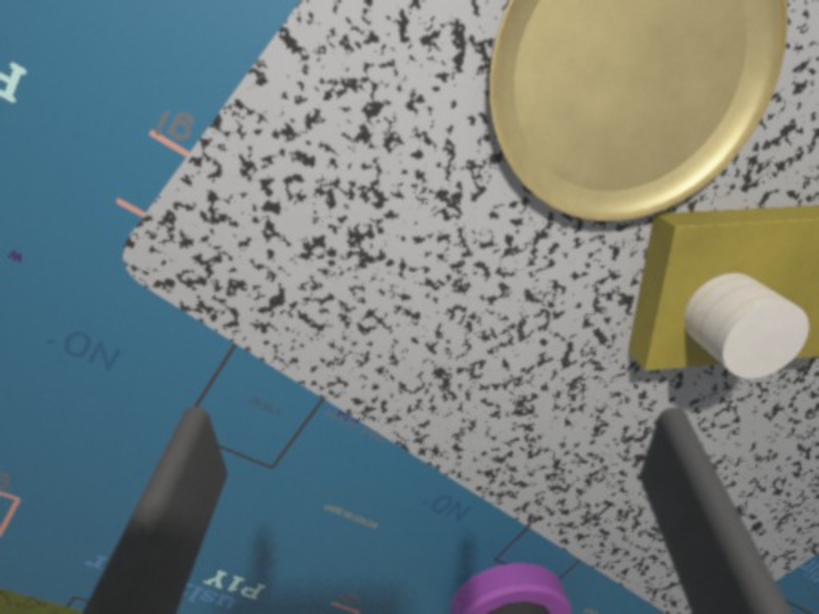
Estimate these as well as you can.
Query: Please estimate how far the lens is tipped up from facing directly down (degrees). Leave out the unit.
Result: 28
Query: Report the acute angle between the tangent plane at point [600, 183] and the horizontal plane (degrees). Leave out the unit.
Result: 1
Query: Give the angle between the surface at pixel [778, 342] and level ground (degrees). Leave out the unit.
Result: 0
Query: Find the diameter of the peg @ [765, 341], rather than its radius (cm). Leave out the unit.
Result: 4.3
